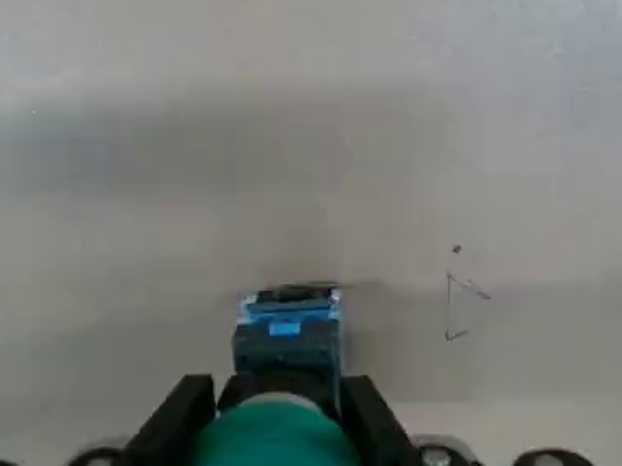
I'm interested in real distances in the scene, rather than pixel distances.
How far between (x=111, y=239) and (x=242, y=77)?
68mm

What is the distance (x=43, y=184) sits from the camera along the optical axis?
0.203 meters

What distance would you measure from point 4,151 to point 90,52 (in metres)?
0.044

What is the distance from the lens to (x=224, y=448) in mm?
129

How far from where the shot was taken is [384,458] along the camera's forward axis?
0.114 m

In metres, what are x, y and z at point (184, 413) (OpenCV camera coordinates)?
(-0.026, 0.037, 0.134)

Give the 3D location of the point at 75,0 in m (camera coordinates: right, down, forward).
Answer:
(-0.072, -0.071, 0.188)

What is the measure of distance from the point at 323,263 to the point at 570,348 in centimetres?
8.3

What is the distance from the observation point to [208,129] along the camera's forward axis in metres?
0.195

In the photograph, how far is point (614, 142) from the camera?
186 mm

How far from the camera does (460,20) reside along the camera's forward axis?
0.181 metres

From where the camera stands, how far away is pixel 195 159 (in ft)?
0.648

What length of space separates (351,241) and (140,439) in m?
0.097

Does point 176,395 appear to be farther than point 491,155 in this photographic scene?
No

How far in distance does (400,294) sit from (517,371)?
0.149 ft

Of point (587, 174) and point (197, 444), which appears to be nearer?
point (197, 444)

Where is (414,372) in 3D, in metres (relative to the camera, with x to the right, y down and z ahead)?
(0.034, 0.045, 0.209)

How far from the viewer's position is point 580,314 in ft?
0.657

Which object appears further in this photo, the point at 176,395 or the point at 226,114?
the point at 226,114

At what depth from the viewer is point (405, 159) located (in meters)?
0.192

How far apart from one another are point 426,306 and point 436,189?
38 mm
